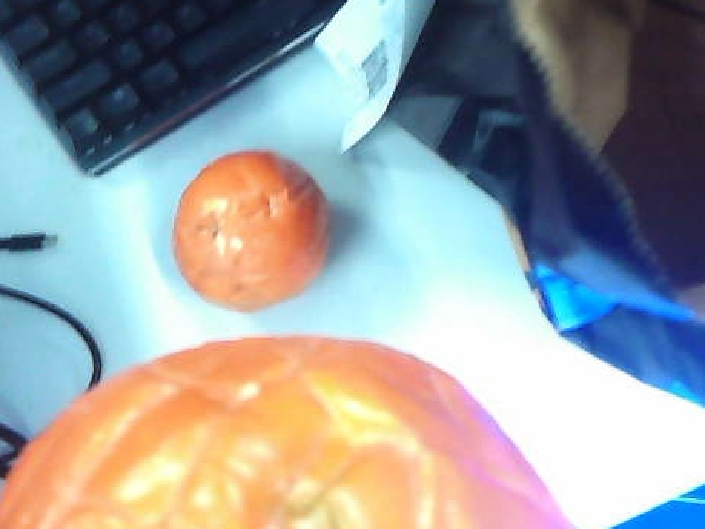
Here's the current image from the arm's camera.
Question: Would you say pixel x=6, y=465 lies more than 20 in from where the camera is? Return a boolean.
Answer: False

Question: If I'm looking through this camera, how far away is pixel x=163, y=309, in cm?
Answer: 37.5 cm.

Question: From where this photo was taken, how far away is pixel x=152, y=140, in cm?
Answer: 38.7 cm.

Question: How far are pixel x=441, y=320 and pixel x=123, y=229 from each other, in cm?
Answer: 18.0 cm.

